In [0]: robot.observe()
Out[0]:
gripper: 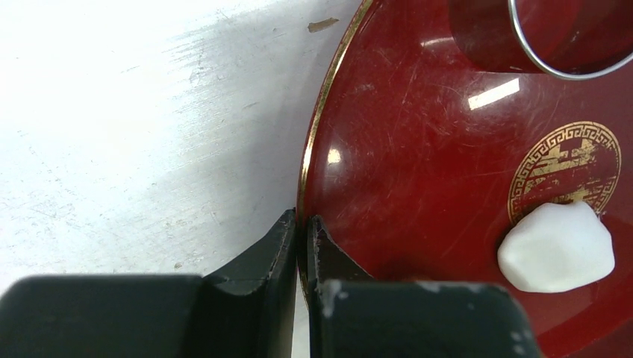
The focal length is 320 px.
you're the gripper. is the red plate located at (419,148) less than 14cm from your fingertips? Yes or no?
Yes
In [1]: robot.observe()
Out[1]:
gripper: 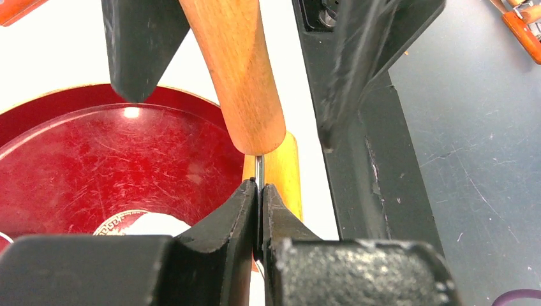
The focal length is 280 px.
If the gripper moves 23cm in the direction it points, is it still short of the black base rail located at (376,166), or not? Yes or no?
No
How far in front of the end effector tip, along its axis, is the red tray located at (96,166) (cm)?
About 6.8cm along the axis.
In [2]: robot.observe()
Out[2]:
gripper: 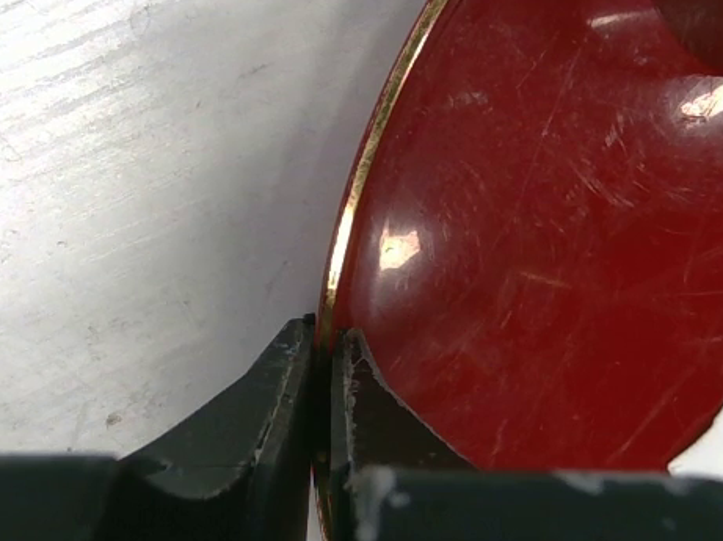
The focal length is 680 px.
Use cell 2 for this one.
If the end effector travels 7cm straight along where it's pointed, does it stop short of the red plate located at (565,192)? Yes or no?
No
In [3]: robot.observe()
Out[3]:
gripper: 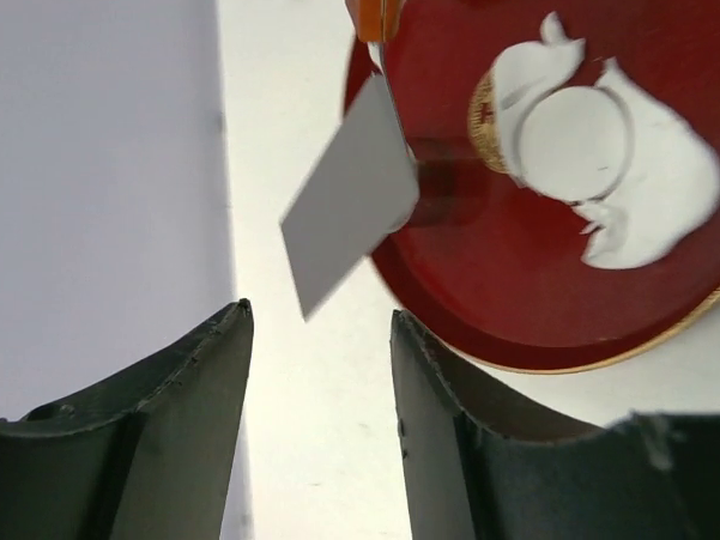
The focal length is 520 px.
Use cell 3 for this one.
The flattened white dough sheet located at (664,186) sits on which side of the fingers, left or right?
Confirmed: right.
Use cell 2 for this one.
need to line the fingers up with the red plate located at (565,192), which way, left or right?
Right, judging by the image.
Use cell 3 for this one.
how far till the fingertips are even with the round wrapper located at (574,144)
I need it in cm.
That'd be 14.3cm.
